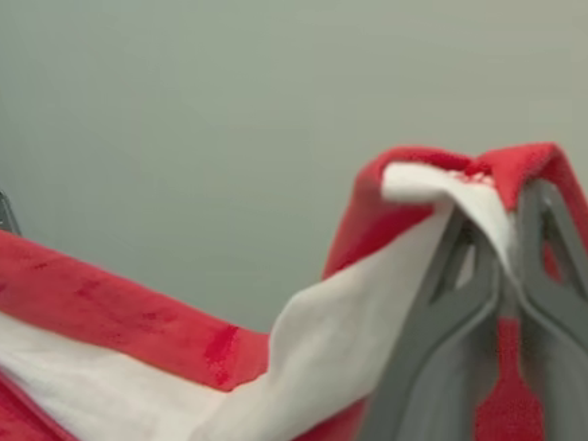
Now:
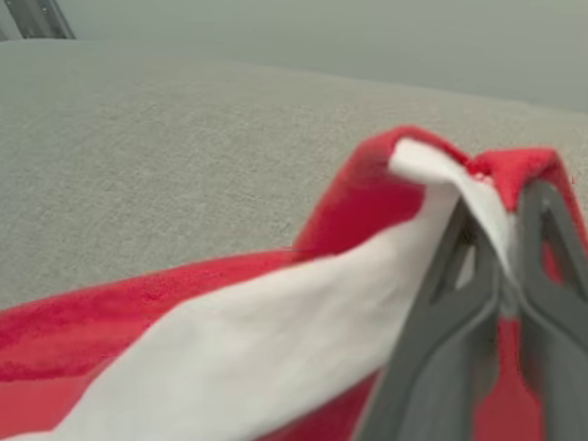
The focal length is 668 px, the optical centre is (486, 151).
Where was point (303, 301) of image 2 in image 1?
moved
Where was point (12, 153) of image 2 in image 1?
out of view
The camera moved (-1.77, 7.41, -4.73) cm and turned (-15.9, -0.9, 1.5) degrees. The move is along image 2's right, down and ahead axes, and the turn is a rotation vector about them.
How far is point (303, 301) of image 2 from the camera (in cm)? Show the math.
Match in image 1: it moved, so can't triangulate
Depth by eye ≈ 11.4 cm
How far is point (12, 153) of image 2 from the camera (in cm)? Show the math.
Match in image 1: out of view, so can't triangulate
Depth by eye ≈ 40.6 cm
